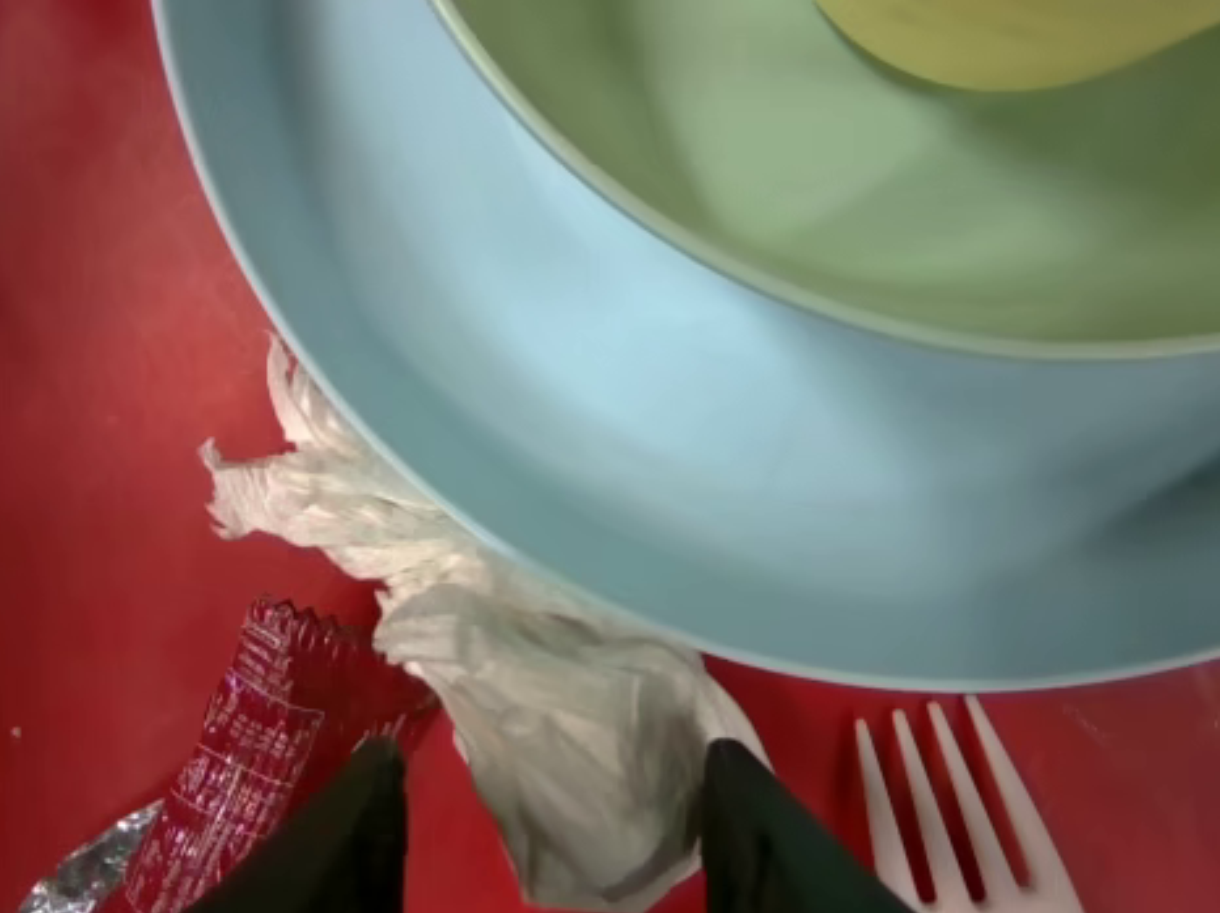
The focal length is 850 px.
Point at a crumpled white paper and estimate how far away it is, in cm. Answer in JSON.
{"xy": [535, 718], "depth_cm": 10.2}
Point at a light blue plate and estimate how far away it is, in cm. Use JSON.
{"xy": [771, 495], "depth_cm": 11.4}
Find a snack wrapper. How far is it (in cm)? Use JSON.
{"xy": [236, 767], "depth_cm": 11.0}
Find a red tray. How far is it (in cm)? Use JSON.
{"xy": [37, 521], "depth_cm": 13.1}
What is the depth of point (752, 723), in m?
0.12
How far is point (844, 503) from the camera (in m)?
0.11
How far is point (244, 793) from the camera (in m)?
0.11
